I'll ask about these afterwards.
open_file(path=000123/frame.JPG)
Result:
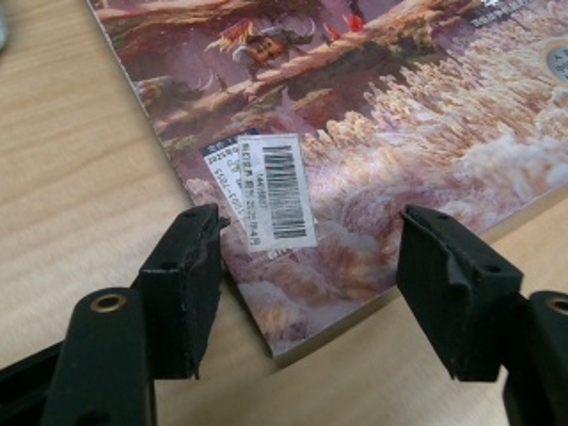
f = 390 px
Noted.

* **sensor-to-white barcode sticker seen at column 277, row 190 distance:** 102 millimetres
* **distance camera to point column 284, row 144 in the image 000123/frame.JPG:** 111 millimetres
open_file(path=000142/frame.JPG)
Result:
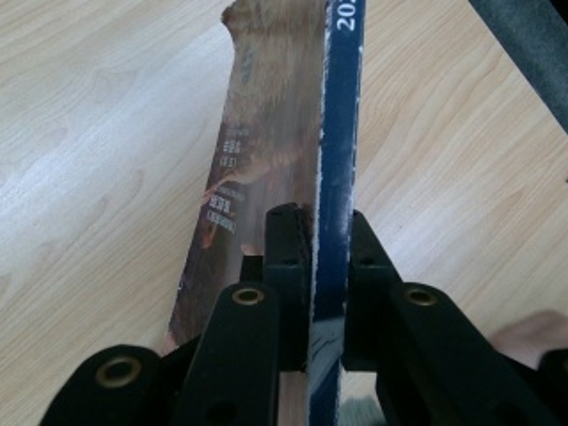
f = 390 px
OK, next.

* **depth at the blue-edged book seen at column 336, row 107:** 70 millimetres
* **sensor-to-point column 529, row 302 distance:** 367 millimetres
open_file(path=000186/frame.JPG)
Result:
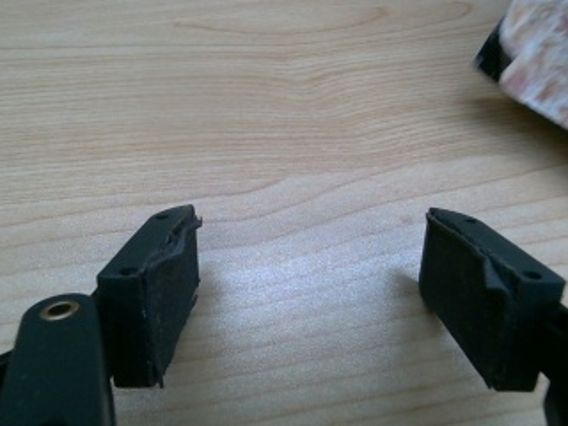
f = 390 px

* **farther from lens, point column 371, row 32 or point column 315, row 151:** Point column 371, row 32
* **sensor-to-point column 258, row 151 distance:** 131 millimetres
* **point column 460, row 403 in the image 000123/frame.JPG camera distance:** 99 millimetres
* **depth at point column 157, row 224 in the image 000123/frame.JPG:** 113 millimetres
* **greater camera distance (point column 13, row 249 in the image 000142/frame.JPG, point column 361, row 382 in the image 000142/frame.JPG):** Point column 361, row 382 in the image 000142/frame.JPG
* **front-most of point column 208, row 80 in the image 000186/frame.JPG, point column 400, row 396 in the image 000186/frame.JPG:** Point column 400, row 396 in the image 000186/frame.JPG
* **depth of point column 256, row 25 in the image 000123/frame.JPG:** 141 millimetres
